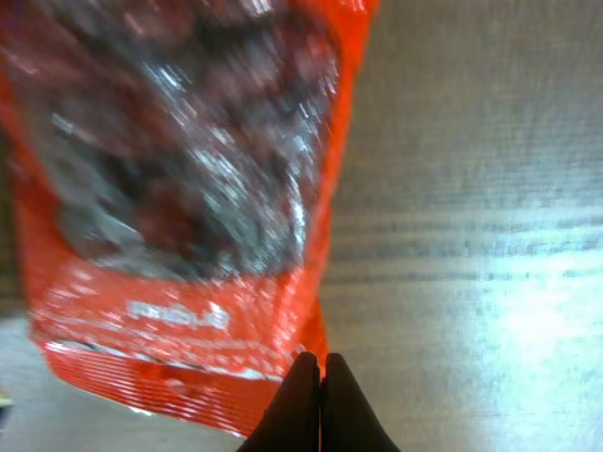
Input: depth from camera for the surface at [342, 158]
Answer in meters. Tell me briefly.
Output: 0.131 meters, roughly.
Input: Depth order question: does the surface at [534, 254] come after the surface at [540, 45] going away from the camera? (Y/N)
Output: Y
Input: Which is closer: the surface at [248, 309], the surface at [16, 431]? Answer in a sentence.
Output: The surface at [248, 309] is closest.
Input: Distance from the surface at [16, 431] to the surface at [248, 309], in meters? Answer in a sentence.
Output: It's about 0.143 meters.
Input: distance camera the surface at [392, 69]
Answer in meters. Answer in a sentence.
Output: I'd estimate 0.118 meters.
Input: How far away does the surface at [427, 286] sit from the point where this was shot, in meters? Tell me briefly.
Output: About 0.148 meters from the camera.
